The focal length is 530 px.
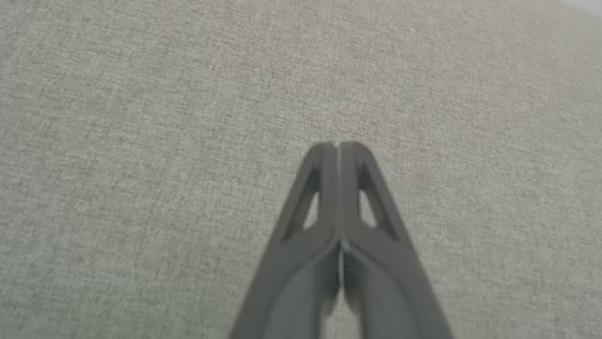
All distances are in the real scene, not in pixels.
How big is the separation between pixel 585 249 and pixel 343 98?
0.133 meters

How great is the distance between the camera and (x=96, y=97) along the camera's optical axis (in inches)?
8.37

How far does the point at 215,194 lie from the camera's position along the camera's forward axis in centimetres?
20.4

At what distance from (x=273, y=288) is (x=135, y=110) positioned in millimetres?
159

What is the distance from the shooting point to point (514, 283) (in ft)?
0.735

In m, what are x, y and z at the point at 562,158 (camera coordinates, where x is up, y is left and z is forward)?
(0.005, -0.140, 0.273)

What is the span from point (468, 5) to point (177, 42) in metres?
0.212

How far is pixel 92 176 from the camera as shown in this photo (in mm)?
195

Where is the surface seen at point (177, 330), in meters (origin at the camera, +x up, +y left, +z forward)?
(-0.049, 0.038, 0.179)

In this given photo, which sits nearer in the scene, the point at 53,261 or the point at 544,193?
the point at 53,261

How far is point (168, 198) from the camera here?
19.9 cm

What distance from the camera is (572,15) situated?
1.305 feet

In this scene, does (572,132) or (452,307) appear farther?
(572,132)

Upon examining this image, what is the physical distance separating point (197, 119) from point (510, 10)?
0.262 m

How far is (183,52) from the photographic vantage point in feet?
0.782

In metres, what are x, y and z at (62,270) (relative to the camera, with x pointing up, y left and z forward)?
(-0.030, 0.074, 0.178)

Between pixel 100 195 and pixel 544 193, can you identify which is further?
pixel 544 193

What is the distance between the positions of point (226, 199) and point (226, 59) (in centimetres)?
7.3

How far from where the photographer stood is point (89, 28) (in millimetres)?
231

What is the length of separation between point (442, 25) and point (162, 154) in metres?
0.198

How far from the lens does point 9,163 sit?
0.189 m
